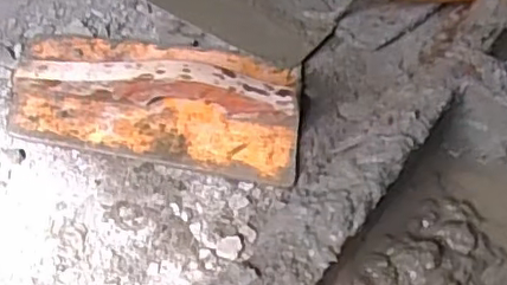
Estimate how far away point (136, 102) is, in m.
0.629
